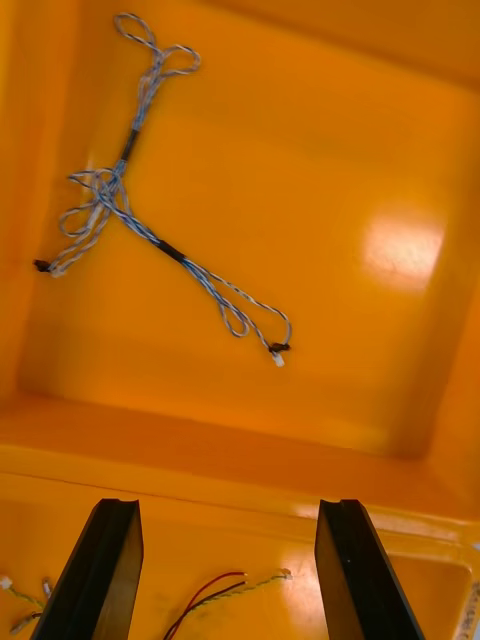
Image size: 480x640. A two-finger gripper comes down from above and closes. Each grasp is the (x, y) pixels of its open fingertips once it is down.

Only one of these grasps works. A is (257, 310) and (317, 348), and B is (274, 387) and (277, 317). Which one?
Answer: B

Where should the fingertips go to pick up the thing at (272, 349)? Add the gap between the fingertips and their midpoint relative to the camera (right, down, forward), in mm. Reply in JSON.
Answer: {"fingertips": [[250, 345], [297, 357]], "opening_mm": 35, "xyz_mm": [30, 22, 274]}

